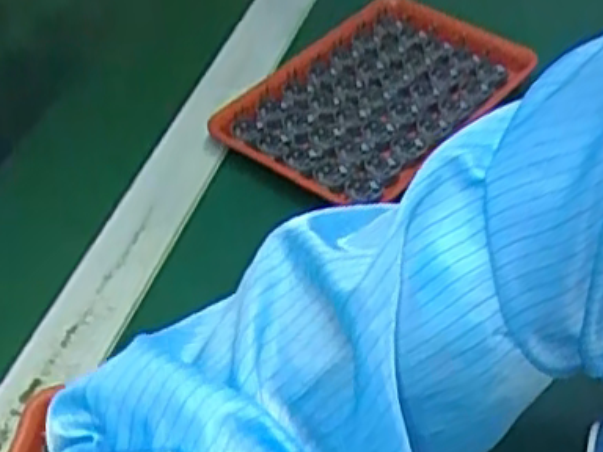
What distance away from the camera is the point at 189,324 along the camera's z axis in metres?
0.390

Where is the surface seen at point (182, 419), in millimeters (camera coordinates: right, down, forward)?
(-41, 67, 311)

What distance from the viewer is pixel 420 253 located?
1.016ft

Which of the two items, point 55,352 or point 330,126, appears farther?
point 330,126

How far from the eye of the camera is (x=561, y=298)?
29.0cm

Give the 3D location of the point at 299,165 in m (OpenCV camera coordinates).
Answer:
(-0.001, -0.044, 0.657)

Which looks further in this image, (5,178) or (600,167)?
(5,178)

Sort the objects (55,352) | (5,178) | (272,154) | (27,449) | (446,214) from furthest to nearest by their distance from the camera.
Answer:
(5,178) → (272,154) → (55,352) → (27,449) → (446,214)

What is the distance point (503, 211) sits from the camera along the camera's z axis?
0.295 metres

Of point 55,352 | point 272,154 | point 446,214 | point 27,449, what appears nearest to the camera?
point 446,214

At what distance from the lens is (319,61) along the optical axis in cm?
72.9

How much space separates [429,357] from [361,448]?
4.5cm

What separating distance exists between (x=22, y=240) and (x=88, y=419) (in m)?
0.552

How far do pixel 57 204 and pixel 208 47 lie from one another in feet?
0.720

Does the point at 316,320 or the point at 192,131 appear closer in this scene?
the point at 316,320

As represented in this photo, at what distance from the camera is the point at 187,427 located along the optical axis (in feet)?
1.016

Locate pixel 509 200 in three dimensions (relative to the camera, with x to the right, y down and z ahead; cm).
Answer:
(6.9, -0.9, 29.3)

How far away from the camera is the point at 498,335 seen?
302 millimetres

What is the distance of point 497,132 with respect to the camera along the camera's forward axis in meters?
0.312

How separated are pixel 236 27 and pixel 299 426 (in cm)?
50.0

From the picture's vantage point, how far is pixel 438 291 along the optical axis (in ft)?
1.006

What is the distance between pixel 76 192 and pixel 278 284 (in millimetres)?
514

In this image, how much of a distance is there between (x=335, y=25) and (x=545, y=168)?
1.736ft
